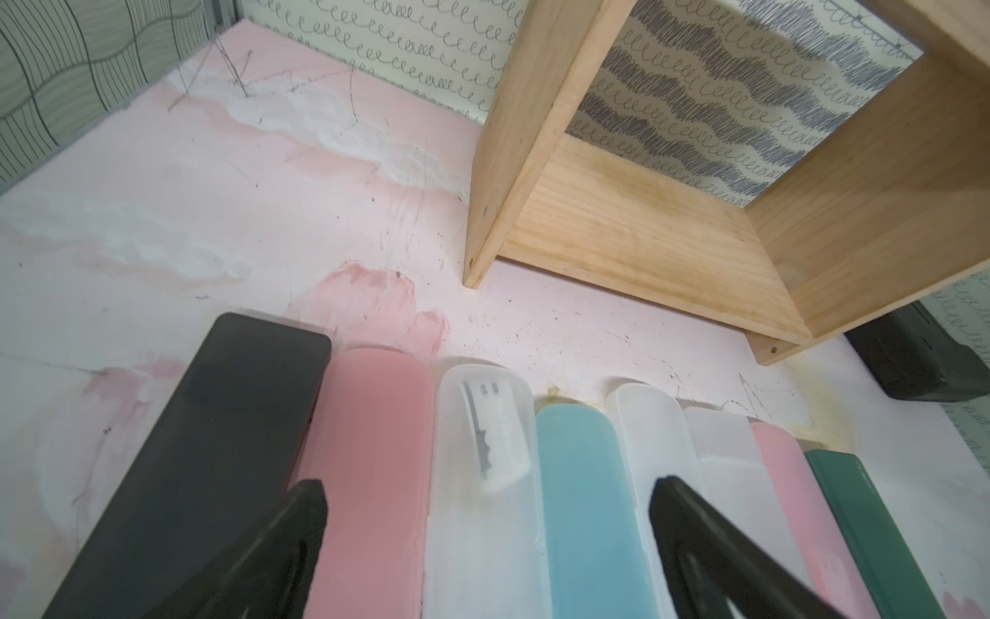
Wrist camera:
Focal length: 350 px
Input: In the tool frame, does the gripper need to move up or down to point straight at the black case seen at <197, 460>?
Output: down
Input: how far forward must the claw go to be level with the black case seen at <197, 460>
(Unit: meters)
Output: 0.06 meters
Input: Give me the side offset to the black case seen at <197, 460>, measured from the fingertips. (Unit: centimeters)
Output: left 15 centimeters
